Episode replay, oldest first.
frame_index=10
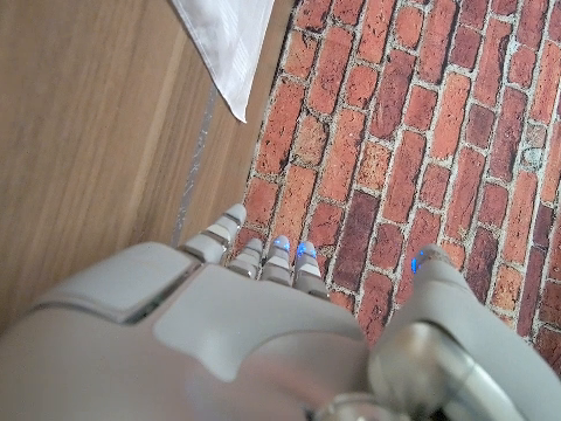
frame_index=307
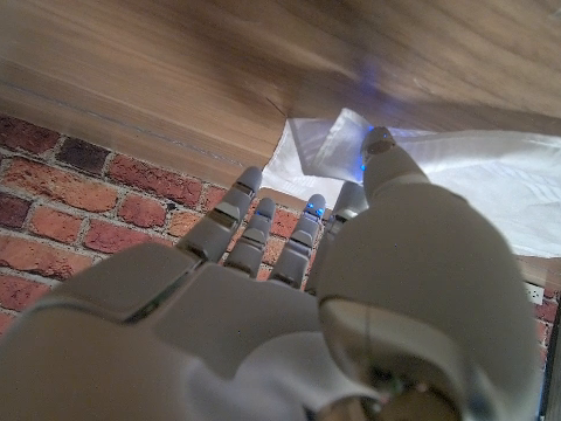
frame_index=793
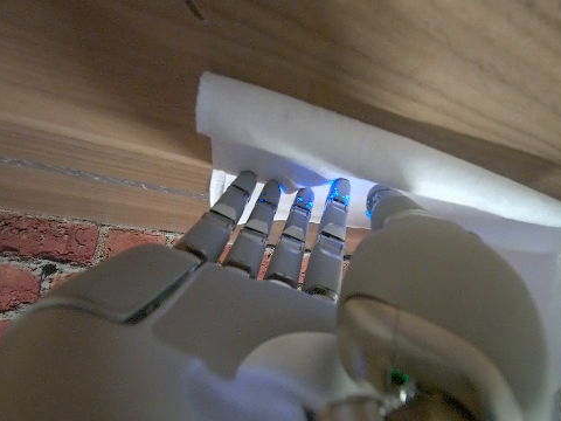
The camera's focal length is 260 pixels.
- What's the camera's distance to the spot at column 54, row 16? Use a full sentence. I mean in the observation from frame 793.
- The range from the camera to the spot at column 54, row 16 is 3.6 inches.
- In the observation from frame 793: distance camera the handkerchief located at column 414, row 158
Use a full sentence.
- The handkerchief located at column 414, row 158 lies at roughly 5.1 inches from the camera.
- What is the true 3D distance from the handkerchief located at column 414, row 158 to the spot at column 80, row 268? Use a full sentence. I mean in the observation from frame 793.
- A string stretched from the handkerchief located at column 414, row 158 to the spot at column 80, row 268 would measure 19.7 inches.
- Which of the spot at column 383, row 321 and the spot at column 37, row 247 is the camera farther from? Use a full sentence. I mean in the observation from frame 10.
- Between the spot at column 383, row 321 and the spot at column 37, row 247, the one lying at greater depth is the spot at column 383, row 321.
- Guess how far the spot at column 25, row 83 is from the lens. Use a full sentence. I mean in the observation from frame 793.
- The range from the camera to the spot at column 25, row 83 is 5.0 inches.
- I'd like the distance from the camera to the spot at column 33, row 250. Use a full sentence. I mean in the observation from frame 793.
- The spot at column 33, row 250 sits 16.5 inches from the camera.
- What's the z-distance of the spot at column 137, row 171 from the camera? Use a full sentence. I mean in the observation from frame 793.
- The spot at column 137, row 171 lies at roughly 8.4 inches from the camera.
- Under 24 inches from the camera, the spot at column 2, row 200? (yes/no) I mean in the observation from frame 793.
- yes
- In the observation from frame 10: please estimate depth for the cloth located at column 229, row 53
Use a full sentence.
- Relative to the camera, the cloth located at column 229, row 53 sits at a depth of 10.6 inches.
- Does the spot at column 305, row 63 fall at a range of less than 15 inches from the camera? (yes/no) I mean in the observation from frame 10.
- no
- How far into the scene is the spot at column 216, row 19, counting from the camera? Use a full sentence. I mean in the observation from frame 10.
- The distance between the lens and the spot at column 216, row 19 is 8.8 inches.
